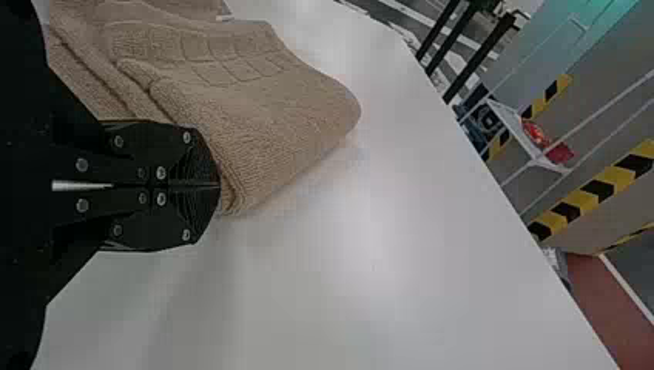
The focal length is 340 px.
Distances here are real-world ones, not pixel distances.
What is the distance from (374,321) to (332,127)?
0.589 feet

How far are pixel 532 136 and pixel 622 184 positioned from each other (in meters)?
0.46

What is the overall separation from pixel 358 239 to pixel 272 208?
7.4 cm

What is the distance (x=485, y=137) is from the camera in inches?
95.10

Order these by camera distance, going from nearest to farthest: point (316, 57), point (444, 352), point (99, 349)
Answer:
1. point (99, 349)
2. point (444, 352)
3. point (316, 57)

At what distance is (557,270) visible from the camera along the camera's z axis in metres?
1.72

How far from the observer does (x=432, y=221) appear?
33.2 centimetres

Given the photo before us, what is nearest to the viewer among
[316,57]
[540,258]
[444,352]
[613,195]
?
[444,352]

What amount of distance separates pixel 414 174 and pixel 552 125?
202.8 cm

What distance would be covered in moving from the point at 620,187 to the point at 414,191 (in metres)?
1.88

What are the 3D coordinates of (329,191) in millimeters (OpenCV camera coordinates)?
(-2, 7, 297)

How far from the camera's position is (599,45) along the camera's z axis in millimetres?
1823

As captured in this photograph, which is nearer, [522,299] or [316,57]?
[522,299]

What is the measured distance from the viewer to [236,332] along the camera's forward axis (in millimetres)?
185

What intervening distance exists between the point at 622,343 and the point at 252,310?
2418 mm

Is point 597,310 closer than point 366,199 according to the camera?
No

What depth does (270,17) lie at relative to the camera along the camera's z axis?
0.49m

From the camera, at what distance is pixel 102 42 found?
0.26 meters

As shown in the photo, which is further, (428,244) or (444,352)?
(428,244)

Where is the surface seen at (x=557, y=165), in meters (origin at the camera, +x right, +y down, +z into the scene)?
(1.175, -0.093, 1.730)

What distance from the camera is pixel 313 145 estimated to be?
292mm

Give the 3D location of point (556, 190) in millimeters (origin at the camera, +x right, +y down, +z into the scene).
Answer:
(1260, 38, 1868)

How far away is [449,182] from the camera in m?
0.40
